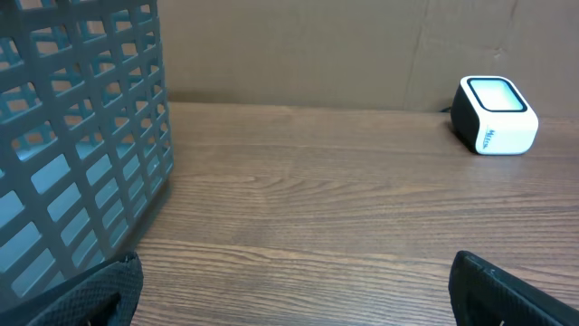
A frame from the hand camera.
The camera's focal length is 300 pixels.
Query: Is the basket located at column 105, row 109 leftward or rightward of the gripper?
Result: left
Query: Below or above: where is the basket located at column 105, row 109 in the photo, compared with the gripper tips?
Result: above
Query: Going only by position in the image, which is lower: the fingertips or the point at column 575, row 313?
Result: the point at column 575, row 313
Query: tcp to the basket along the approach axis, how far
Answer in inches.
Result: approx. 5.7 inches
